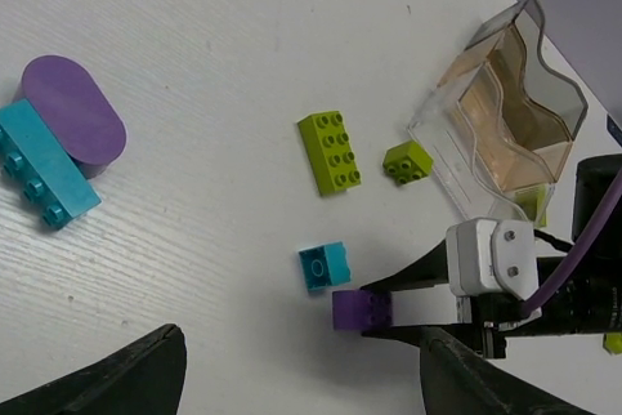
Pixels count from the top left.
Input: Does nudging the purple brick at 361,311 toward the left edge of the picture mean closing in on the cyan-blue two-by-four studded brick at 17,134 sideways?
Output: yes
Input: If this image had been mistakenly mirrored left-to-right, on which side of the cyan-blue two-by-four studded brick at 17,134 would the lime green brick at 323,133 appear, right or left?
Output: left
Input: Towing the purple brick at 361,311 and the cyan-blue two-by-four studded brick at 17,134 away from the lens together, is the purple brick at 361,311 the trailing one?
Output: no
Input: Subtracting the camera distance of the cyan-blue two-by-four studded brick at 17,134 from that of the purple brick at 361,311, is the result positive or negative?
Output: positive
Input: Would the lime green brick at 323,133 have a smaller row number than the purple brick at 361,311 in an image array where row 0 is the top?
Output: yes
